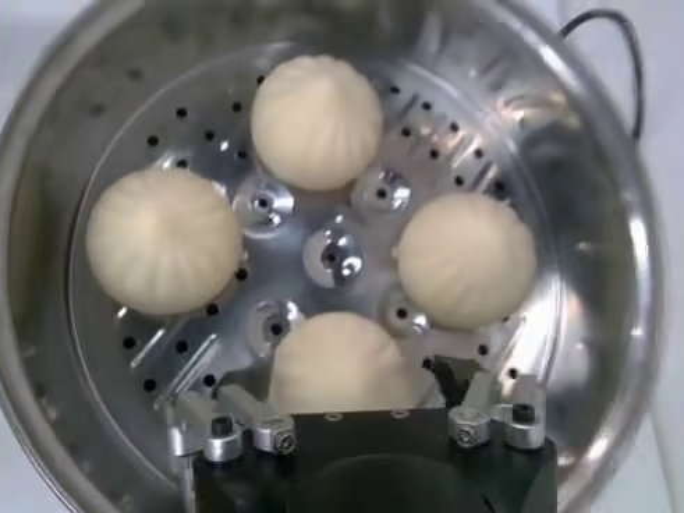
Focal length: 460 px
<question>The spot at (x=587, y=333) — depth, in centimetres? Roughly is fine.</question>
<answer>24</answer>
<question>Estimate depth: the spot at (x=163, y=293). (Unit: centimetres) Roughly is fine.</question>
<answer>22</answer>
<question>How far does the spot at (x=578, y=102) lie from the point of view of this shot, in centimetres? Roughly is fine.</question>
<answer>24</answer>
<question>Camera-wise, the spot at (x=663, y=149) or the spot at (x=616, y=253), which is closer?</question>
<answer>spot at (x=616, y=253)</answer>
<question>For this image, determine the depth of the spot at (x=205, y=71). (Unit: centimetres) Roughly is fine.</question>
<answer>27</answer>
<question>Give the depth of the spot at (x=261, y=254) relative to the camera. (Unit: centimetres) Roughly is fine.</question>
<answer>26</answer>
